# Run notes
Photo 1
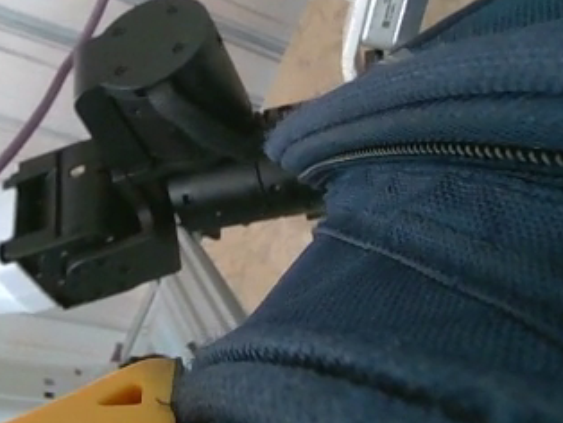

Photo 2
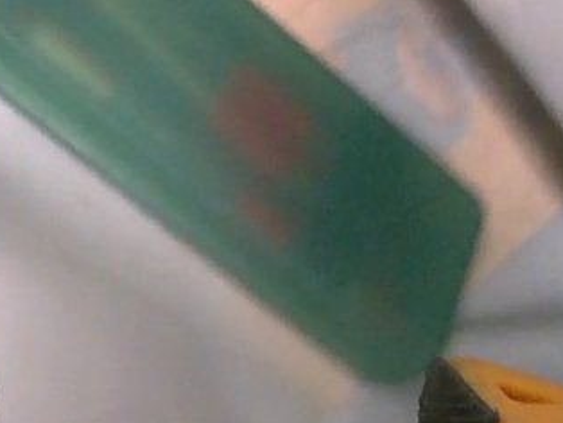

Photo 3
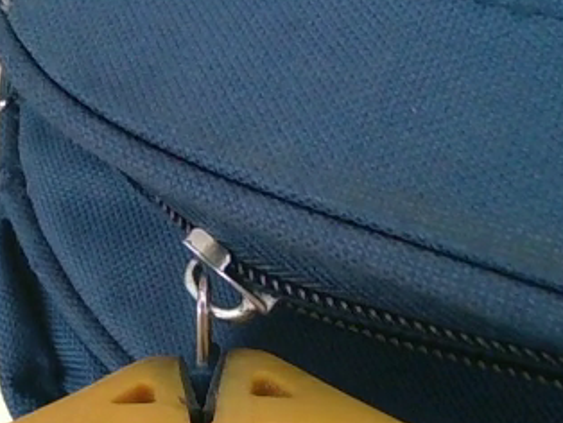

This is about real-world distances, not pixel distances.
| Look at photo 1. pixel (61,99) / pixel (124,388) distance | 29 inches. |
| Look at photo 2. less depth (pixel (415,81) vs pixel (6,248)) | Pixel (6,248). |
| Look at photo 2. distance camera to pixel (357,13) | 10 inches. |
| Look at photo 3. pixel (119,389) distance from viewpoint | 3 inches. |
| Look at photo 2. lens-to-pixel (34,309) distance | 7 inches. |
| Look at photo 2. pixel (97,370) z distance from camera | 7 inches. |
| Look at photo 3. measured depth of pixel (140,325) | 5 inches. |
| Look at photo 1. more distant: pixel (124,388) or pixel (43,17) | Pixel (43,17). |
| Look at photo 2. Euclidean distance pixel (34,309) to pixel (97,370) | 1 inch. |
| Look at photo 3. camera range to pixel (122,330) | 5 inches. |
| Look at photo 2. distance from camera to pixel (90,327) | 8 inches. |
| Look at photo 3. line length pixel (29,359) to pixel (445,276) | 3 inches. |
